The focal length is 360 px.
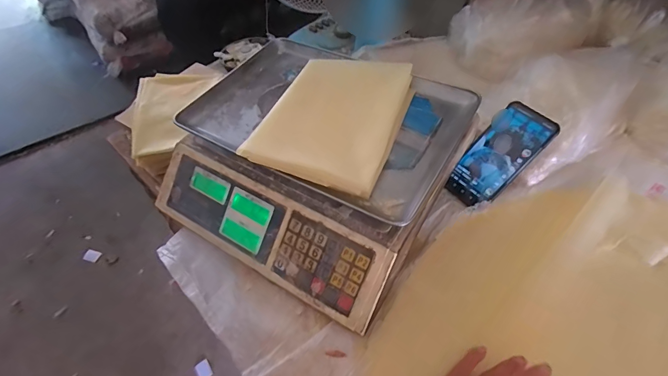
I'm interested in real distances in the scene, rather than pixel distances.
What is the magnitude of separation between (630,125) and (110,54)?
5.300 ft

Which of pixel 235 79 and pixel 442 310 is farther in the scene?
pixel 235 79

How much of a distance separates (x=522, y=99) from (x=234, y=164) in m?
0.41

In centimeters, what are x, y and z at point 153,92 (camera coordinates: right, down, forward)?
(-34.0, -18.0, 68.3)

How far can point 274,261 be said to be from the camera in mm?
421

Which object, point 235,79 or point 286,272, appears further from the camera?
point 235,79

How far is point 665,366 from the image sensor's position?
1.124 ft

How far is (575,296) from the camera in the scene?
0.42 meters

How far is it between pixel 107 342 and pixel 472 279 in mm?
895

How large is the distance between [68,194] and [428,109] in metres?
1.13

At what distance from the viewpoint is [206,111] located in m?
0.49

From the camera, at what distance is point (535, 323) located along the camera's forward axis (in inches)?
15.81

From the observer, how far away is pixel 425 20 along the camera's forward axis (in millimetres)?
842

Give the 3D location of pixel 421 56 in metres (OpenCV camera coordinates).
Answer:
(0.161, -0.243, 0.671)

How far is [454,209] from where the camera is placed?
49.4 centimetres

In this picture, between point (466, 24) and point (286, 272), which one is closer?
point (286, 272)

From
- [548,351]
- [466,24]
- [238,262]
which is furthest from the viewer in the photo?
[466,24]

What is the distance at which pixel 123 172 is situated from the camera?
113.7cm

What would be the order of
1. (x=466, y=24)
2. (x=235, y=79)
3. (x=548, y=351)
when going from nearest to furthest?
1. (x=548, y=351)
2. (x=235, y=79)
3. (x=466, y=24)

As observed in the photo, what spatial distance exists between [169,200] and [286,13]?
1.33 metres

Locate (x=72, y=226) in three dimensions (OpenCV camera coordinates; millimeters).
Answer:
(-778, 116, 1082)

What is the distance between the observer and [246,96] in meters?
0.51

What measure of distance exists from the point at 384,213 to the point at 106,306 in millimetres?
903
